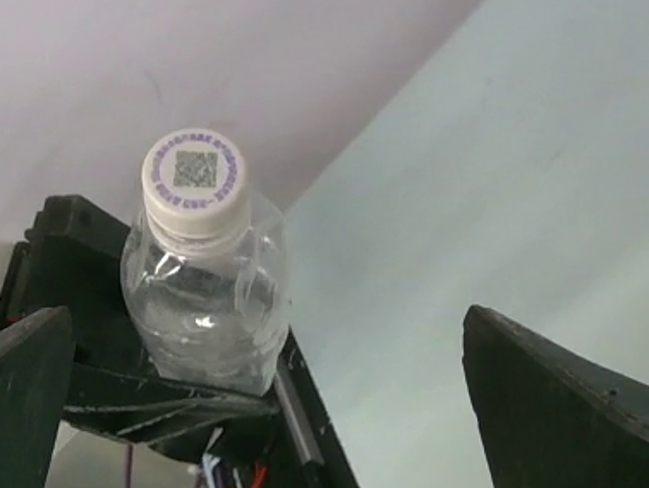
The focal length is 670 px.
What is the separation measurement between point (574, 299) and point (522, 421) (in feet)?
1.41

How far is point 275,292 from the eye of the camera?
0.24m

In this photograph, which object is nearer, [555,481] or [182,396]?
[555,481]

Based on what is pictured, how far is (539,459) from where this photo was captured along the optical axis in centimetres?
11.0

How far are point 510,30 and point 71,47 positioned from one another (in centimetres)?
46.2

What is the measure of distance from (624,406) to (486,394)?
4.6 centimetres

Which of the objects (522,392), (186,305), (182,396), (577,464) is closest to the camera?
(577,464)

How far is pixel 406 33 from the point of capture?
0.81 m

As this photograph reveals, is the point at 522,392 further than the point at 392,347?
No

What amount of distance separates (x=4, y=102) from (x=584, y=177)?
588 millimetres

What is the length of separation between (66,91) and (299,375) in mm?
400

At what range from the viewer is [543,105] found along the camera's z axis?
2.059ft

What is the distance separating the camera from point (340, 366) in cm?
65.0

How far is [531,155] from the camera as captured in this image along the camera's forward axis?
0.61 metres

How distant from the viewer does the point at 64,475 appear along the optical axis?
35.67 inches

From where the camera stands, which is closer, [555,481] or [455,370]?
[555,481]

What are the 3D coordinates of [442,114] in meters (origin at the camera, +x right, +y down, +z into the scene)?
(0.123, -0.137, 0.720)

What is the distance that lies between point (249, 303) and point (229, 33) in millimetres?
576

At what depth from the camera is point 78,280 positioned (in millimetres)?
310

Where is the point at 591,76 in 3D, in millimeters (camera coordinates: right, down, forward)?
(233, -147, 606)

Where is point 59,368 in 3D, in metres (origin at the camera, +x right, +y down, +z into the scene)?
(-0.055, 0.026, 0.135)

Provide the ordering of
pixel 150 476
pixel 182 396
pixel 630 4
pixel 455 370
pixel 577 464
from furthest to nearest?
1. pixel 150 476
2. pixel 630 4
3. pixel 455 370
4. pixel 182 396
5. pixel 577 464

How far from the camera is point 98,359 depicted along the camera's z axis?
318 millimetres
